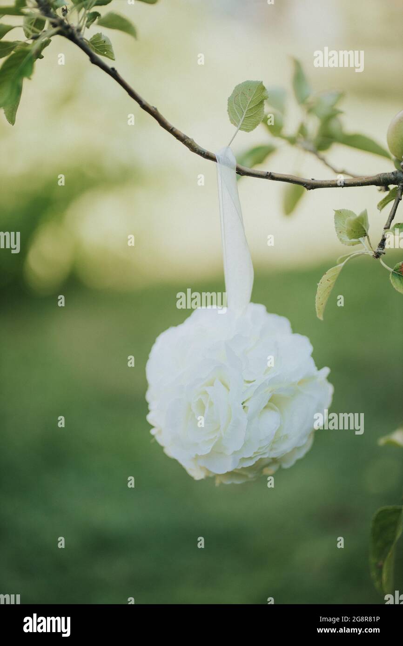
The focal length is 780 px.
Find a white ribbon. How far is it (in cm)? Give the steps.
Location: (233, 234)
Edge pixels: (225, 148), (241, 311)
Apparent span = √((241 − 225)² + (311 − 148)²) = 164 px
Real span ≈ 14.5 cm
Depth = focal length × real span / apparent span = 780 × 14.5 / 164 = 69.0 cm
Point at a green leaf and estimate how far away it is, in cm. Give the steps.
Location: (330, 284)
Edge pixels: (316, 315), (358, 251)
Apparent span = √((358 − 316)² + (315 − 251)²) = 77 px
Real span ≈ 6.4 cm
Depth = focal length × real span / apparent span = 780 × 6.4 / 77 = 64.8 cm
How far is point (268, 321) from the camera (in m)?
0.674
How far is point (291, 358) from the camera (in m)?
0.655
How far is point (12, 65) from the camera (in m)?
0.596
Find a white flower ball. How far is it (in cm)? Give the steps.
Location: (234, 393)
Edge pixels: (149, 384), (328, 405)
Apparent span = √((328 − 149)² + (405 − 384)²) = 180 px
Real span ≈ 14.9 cm
Depth = focal length × real span / apparent span = 780 × 14.9 / 180 = 64.6 cm
